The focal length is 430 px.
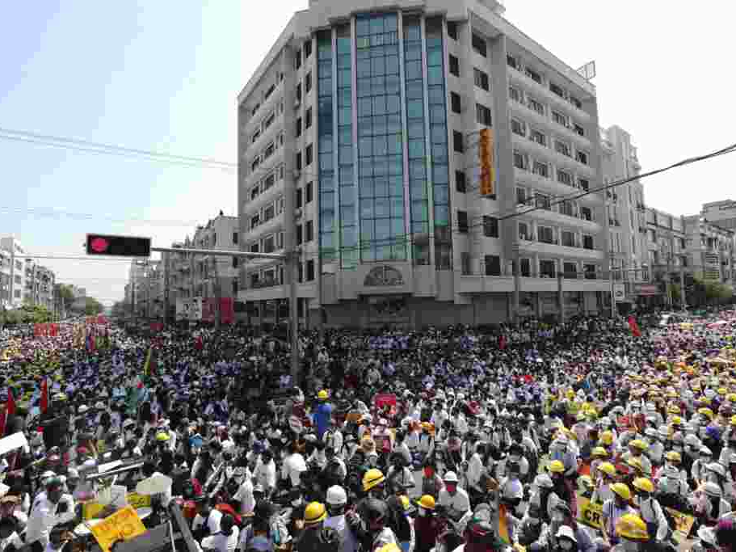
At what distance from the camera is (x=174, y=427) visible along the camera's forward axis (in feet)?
33.8

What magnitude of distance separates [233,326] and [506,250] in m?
23.0

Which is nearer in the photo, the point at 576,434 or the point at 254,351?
the point at 576,434

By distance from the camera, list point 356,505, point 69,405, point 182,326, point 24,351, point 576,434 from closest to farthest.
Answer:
1. point 356,505
2. point 576,434
3. point 69,405
4. point 24,351
5. point 182,326

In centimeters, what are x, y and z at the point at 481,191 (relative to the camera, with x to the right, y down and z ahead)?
(770, -568, 2881)

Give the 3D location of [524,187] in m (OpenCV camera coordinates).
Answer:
(12.32, -6.98, 33.40)

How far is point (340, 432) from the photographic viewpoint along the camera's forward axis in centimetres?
883

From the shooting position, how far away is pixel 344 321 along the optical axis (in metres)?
29.9

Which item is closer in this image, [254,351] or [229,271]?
[254,351]

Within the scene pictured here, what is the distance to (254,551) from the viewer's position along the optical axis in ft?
15.1

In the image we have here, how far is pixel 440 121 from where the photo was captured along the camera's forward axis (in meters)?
29.3

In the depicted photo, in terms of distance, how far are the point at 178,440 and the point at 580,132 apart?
153 ft

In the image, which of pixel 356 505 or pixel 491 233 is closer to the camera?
pixel 356 505

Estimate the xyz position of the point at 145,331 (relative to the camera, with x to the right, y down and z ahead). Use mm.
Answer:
(-20286, 5094, 40116)

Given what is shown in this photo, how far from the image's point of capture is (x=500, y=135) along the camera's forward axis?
107ft

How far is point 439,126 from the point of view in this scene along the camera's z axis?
29.3m

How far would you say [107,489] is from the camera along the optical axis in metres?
5.89

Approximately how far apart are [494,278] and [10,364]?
27.2 m

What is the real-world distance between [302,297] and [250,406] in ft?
63.7

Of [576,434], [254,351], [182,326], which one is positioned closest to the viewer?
[576,434]

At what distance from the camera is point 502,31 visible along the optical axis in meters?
33.1

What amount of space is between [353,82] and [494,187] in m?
12.6

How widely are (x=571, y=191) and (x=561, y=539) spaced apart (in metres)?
40.0
